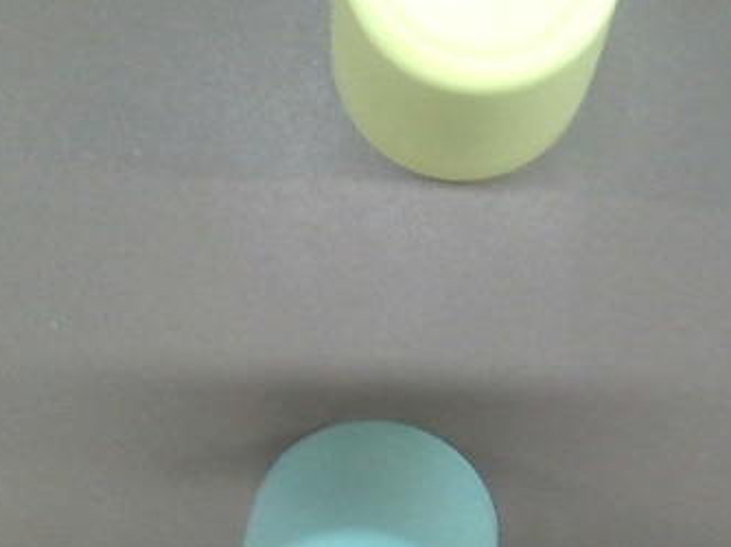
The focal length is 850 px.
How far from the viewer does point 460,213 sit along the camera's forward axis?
253mm

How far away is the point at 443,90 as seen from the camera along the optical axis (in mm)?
178

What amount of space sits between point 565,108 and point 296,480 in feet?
0.394

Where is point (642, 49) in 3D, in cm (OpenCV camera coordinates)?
(8.1, -6.5, 25.0)

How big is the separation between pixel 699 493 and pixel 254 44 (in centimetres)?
18.9

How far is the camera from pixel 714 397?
248 mm

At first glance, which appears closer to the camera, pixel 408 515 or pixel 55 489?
pixel 408 515

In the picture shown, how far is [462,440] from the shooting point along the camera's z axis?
0.831 feet

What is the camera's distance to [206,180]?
10.15 inches

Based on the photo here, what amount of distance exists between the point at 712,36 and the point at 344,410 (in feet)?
0.505

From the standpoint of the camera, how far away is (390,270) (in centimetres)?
25.5

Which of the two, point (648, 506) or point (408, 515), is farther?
point (648, 506)

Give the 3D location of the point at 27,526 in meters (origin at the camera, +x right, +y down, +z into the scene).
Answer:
(-0.105, 0.079, 0.261)

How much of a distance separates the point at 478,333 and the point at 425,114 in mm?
80

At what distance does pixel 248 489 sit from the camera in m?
0.257

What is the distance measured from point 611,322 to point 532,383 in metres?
0.030

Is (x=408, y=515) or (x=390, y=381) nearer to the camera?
(x=408, y=515)

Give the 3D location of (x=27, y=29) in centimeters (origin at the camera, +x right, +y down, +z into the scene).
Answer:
(-9.8, -7.0, 26.1)

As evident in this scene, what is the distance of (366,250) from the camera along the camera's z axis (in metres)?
0.255

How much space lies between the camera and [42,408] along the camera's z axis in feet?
0.856

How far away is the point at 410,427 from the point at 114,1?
15.2cm
